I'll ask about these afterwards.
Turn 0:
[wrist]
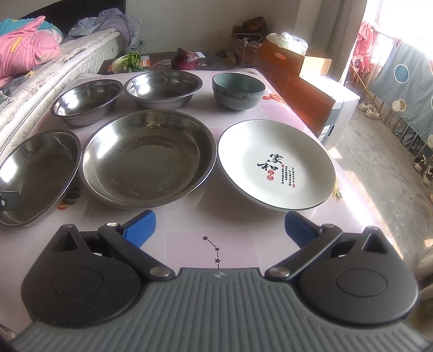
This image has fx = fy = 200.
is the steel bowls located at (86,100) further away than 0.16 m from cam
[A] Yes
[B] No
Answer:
A
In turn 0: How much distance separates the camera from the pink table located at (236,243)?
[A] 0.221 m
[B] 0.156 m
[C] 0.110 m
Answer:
A
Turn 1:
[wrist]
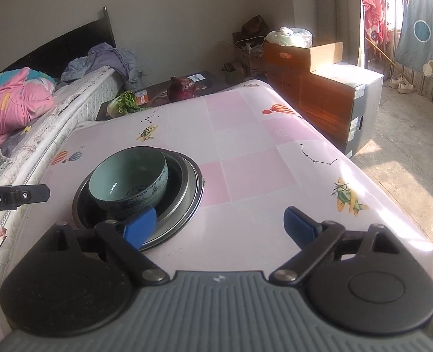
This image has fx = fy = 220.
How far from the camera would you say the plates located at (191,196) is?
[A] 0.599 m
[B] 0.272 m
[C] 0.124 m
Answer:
B
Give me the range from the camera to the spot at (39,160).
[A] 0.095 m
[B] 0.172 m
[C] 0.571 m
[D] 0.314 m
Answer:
C
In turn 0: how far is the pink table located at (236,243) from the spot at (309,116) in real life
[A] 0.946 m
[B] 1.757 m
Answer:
A
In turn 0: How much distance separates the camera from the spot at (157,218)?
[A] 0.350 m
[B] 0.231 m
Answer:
B
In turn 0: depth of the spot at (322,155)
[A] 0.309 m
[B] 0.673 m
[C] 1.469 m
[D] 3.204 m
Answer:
A
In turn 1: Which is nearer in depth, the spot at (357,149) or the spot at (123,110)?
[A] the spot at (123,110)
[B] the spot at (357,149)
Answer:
A
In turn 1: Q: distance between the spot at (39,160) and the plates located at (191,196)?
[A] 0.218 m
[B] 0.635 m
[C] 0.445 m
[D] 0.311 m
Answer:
B
